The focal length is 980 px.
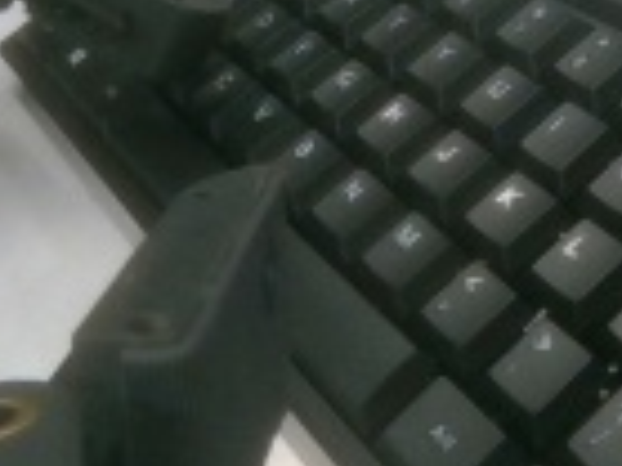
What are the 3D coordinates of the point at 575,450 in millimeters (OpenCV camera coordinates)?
(41, 33, 149)

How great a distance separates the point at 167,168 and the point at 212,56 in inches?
1.40

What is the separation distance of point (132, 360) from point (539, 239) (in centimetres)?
12.0

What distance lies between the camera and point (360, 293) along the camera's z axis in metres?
0.196

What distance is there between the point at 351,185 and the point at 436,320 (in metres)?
0.040

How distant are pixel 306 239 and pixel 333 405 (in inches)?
1.68

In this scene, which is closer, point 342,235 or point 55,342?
point 342,235

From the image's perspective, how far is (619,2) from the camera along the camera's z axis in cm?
20.2

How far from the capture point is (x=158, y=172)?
9.20 inches

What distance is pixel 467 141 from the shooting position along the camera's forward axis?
196 mm

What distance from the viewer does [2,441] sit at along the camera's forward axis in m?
0.068

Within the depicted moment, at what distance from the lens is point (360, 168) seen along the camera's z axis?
21.3 cm

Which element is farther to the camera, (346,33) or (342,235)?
(346,33)

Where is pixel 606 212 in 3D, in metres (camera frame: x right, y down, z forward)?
(0.055, -0.004, 0.174)

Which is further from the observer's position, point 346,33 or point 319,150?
point 346,33

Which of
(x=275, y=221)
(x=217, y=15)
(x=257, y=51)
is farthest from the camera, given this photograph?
(x=257, y=51)

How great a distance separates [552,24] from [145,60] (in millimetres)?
92

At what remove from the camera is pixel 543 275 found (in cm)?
17.0

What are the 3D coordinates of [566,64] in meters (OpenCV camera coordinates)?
(0.053, -0.035, 0.197)

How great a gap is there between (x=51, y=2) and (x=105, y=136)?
4.2cm

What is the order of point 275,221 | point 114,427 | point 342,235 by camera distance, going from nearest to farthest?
point 114,427, point 275,221, point 342,235

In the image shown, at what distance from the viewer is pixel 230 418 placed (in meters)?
0.081

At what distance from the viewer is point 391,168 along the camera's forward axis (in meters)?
0.203
